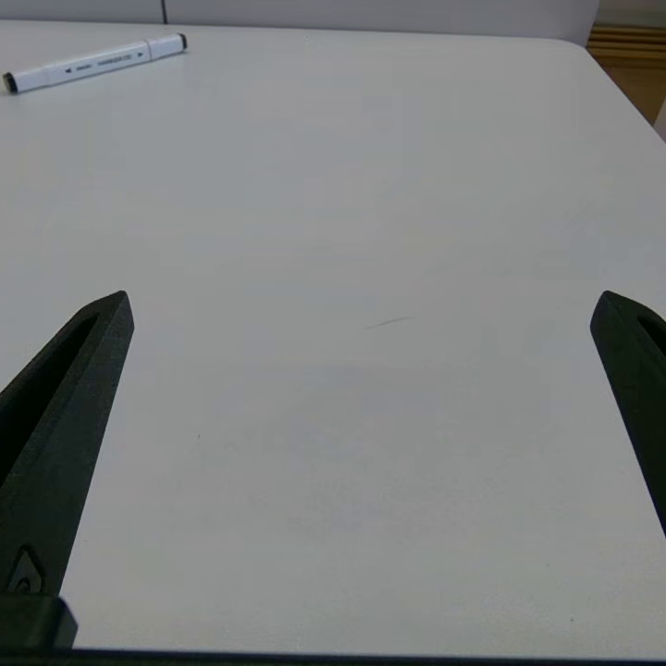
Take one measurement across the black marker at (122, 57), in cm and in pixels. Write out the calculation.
Physical span ≈ 16.7 cm
Opposite edges: (7, 85), (185, 42)
Apparent span = √((185 - 7)² + (85 - 42)²) = 183 px
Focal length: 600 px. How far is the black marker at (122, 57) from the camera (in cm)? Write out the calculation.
Depth = focal length · physical span / apparent span = 600 · 16.7 / 183 = 54.8 cm
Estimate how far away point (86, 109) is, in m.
0.485
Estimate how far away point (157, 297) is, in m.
0.322
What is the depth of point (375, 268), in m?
0.349
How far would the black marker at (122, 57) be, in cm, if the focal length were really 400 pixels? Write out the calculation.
Depth = focal length · physical span / apparent span = 400 · 16.7 / 183 = 36.5 cm
